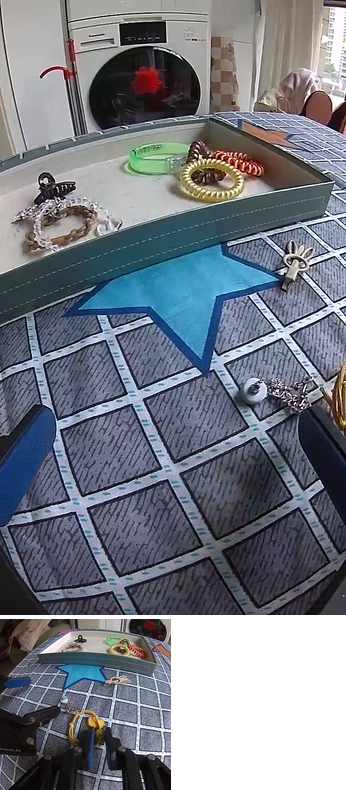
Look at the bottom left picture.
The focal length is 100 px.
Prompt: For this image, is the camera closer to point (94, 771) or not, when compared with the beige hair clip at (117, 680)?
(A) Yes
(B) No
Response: (A)

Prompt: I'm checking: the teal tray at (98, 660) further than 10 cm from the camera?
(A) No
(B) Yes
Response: (B)

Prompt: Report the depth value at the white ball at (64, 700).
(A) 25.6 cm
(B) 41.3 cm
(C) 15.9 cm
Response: (C)

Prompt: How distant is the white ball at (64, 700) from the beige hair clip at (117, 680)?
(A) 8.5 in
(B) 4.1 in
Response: (B)

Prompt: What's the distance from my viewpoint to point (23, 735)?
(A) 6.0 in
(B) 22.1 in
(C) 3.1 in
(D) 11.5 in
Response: (C)

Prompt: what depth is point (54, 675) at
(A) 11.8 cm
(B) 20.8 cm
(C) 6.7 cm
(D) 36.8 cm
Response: (B)

